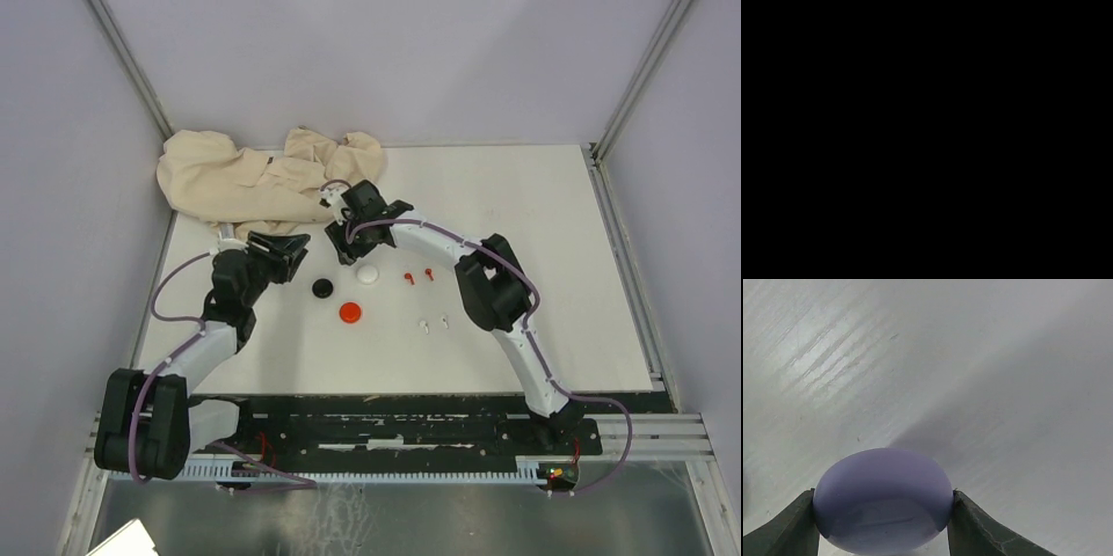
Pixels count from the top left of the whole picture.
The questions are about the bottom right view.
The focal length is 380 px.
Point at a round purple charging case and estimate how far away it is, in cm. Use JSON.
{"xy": [882, 498], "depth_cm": 12.3}
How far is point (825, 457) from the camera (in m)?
0.171
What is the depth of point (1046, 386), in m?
0.153
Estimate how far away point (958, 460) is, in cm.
16.4
